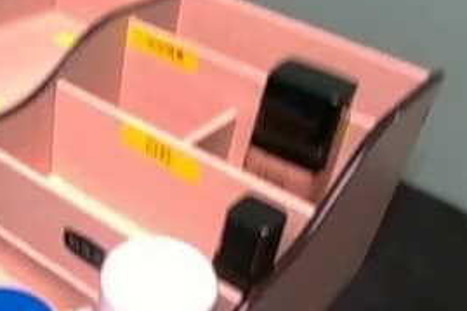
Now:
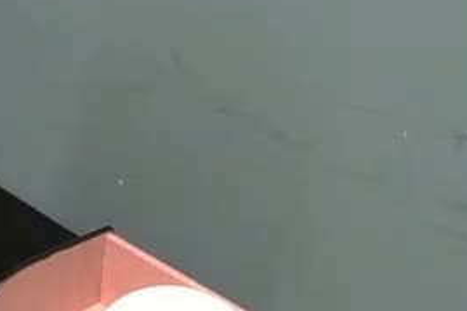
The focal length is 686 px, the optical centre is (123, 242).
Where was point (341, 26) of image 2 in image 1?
out of view
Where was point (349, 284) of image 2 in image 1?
[279, 5]
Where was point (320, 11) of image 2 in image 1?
out of view
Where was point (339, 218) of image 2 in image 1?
out of view
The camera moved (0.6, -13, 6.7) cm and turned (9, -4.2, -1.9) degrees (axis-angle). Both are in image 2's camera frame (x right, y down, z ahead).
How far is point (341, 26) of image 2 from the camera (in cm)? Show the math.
In image 1: out of view, so can't triangulate
Estimated depth ≈ 44.1 cm
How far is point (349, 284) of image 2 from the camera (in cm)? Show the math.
In image 1: (279, 5)
Lens distortion: small
Corrected for the turn = (279, 5) rotated by (-9, 4.2, 1.9) degrees = (331, 123)
Disparity in y = 123 - 284 = -161 px
Pixels from centre = 123 - 242 = -119 px
Depth = (focal length * move down - pixels from centre * move ahead) / disparity = (686 * (-13) - (-119) * 6.7) / (-161) = (-8918 - (-797.3)) / (-161) = -8120.7 / (-161) = 50.4 cm
